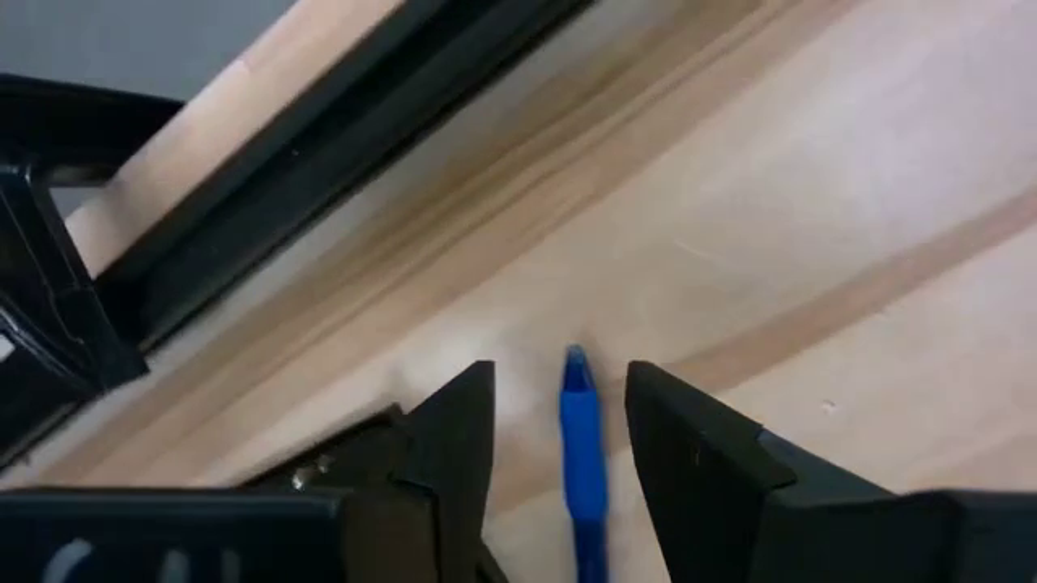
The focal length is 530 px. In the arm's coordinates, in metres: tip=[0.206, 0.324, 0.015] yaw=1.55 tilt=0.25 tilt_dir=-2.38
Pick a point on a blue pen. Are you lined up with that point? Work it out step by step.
Blue pen: pixel (579, 462)
Where the gripper would land: (578, 357)
Offset right in the picture ≈ 0.001 m
Offset up in the picture ≈ -0.025 m
Picture right, in the arm's axes = (cos(yaw), sin(yaw)) = (cos(1.55), sin(1.55)) = (0.021, 1.000)
Picture up, in the arm's axes = (-sin(yaw), cos(yaw)) = (-1.000, 0.021)
Move = offset right × picture right + offset up × picture up = 0.001 × (0.021, 1.000) + (-0.025) × (-1.000, 0.021) = (0.025, 0.000) m
Goal = tip + move = (0.206, 0.324) + (0.025, 0.000) = (0.231, 0.324) m
Length of the move = √(0.025² + 0.000²) = 0.025 m
Lined up (within 0.02 m)? 0.025 ≥ 0.02, so no
